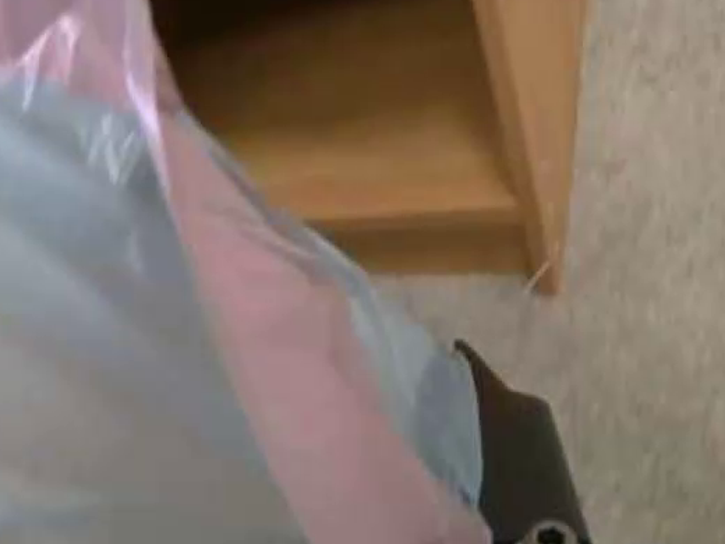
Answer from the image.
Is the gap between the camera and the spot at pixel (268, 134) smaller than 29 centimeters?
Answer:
No.
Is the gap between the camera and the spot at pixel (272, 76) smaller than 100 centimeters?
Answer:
Yes.
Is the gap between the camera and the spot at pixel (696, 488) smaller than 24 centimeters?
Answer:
No.
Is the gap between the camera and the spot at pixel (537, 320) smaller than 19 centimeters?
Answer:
No.
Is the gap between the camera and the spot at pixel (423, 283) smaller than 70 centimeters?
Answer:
Yes.
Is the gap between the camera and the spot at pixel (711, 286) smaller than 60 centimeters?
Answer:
Yes.
